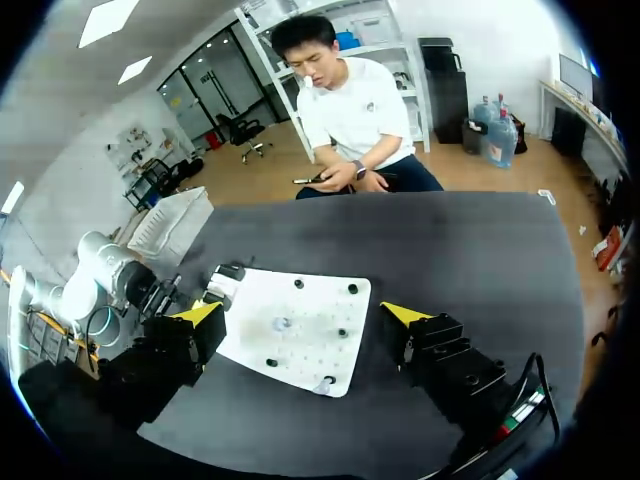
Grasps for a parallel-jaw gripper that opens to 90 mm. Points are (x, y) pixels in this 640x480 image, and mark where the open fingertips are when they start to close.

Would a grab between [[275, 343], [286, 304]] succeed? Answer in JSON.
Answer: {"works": true}

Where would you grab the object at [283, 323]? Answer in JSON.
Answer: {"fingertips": [[279, 335], [284, 311]]}

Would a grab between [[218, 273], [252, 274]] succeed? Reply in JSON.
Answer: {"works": true}

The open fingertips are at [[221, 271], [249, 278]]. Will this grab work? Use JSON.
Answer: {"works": true}

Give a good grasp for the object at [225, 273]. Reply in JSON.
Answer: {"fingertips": [[229, 284], [239, 264]]}

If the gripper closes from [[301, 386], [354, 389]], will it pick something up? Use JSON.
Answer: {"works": true}

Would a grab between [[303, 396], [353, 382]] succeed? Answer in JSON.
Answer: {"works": true}

